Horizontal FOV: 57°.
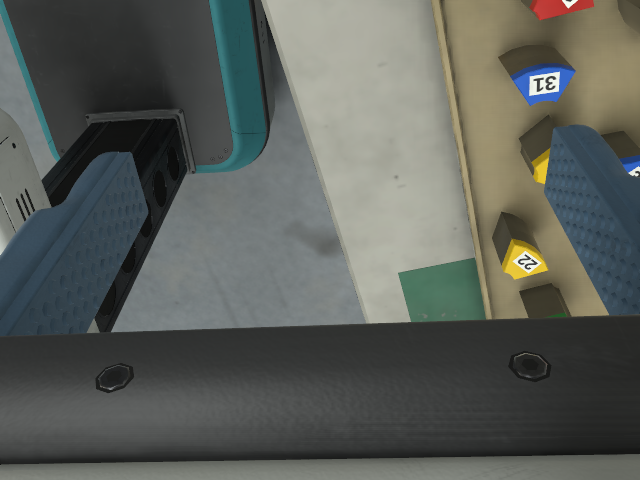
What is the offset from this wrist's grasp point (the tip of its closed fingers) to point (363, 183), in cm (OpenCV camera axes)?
(2.8, -2.5, 29.2)

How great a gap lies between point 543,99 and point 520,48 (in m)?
0.046

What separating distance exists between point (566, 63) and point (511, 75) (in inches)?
1.31

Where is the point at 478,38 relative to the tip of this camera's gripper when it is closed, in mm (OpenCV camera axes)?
(97, -111, 221)

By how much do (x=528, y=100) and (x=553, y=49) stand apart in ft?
0.161

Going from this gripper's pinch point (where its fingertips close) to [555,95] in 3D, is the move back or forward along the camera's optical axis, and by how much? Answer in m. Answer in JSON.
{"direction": "forward", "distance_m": 0.194}

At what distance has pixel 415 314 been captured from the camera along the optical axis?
527 mm

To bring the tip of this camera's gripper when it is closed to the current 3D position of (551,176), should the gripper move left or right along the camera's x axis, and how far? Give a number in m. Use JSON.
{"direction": "right", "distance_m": 0.055}

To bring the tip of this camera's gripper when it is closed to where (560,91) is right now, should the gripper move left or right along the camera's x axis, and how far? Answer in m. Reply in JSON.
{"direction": "right", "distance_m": 0.138}

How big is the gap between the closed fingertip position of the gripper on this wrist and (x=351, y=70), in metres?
0.262

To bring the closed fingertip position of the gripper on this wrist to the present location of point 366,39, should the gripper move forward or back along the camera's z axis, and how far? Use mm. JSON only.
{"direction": "forward", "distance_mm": 231}

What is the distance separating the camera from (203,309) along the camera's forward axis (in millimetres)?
1712

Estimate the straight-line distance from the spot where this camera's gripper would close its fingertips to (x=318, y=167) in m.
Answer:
0.290

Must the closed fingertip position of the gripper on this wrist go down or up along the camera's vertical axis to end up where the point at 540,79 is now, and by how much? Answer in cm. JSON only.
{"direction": "up", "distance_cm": 7.6}

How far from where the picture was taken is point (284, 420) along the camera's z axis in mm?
66

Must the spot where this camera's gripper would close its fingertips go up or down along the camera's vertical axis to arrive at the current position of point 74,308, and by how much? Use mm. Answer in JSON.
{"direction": "down", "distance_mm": 33}

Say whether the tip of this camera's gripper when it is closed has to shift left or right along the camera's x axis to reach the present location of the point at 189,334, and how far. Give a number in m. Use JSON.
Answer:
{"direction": "left", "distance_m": 0.023}

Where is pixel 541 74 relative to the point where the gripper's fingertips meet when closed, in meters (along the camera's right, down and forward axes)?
(0.125, -0.079, 0.187)

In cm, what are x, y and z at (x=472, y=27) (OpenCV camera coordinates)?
(9.8, -13.6, 38.0)

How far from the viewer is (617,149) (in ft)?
1.300
